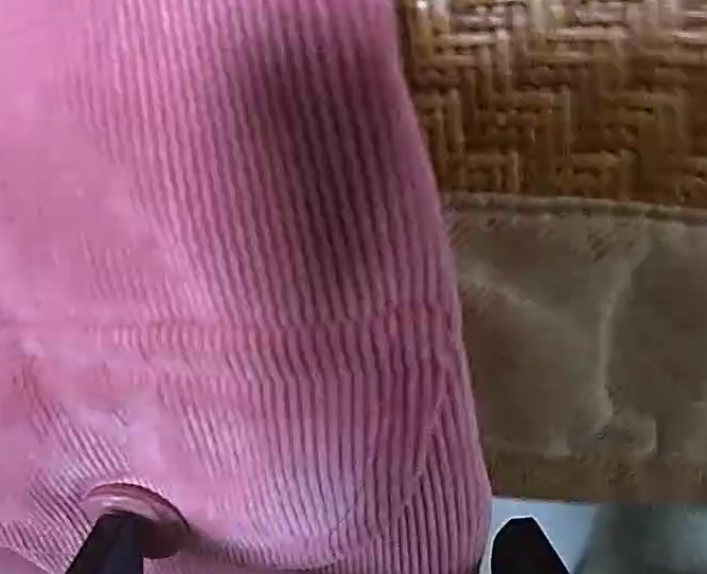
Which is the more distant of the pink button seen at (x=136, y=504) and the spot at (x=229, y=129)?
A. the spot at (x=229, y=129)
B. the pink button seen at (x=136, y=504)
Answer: B
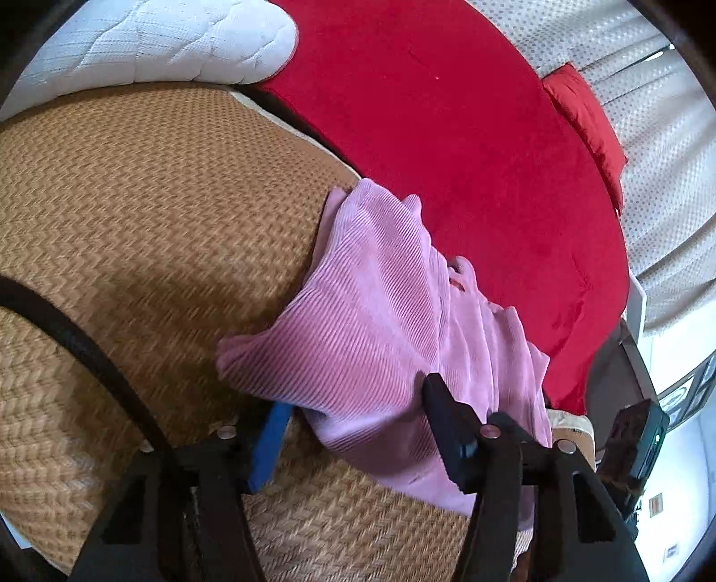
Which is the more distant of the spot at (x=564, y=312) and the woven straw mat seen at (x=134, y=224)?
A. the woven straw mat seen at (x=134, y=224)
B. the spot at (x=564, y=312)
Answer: B
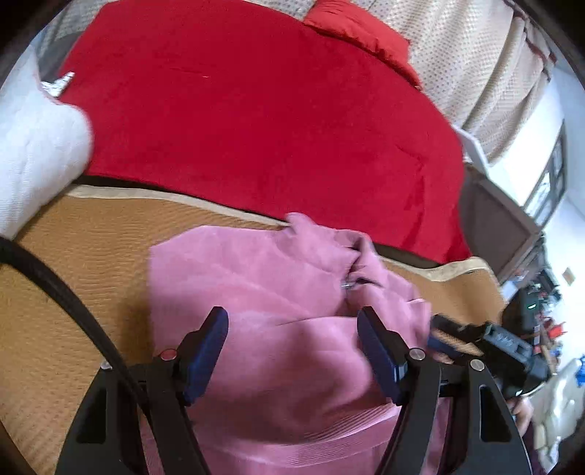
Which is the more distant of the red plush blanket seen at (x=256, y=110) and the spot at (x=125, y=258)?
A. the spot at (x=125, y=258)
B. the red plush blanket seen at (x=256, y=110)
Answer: B
